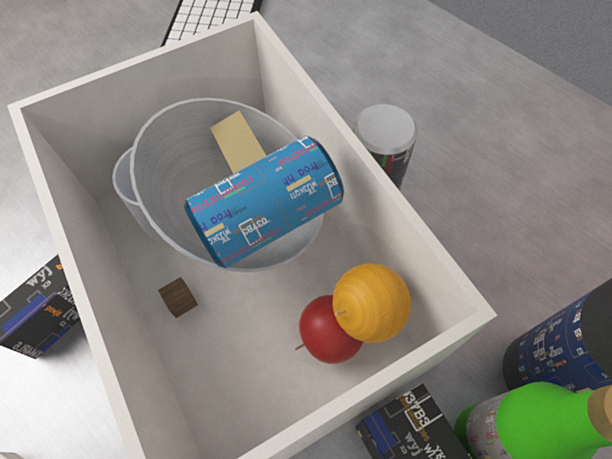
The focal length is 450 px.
The box at column 38, row 311 — depth? (in centimeters) Roughly is fine. Write numbers in words.
forty-four centimetres
Estimate the true distance between the block at column 177, row 297 and the spot at pixel column 223, row 329. (in centimeters) Roughly is fine. Write numbers in words.
six centimetres
distance from camera to the block at column 177, row 297? (in centimeters) Roughly is fine. Write numbers in words.
forty-eight centimetres
Report the point-to-point distance between the spot at pixel column 310, row 92 and the spot at pixel column 610, row 331. (in centimeters) Roughly is fine. Write numbers in words.
thirty centimetres
Tell me the distance from the camera to the can at column 265, row 200. (in centimeters) Roughly is fine. Write numbers in words.
thirty-six centimetres
Compute the depth difference, the spot at pixel column 360, row 76 minus the spot at pixel column 610, row 331. (in centimeters) Roughly is fine. Write numbers in words.
thirty-seven centimetres
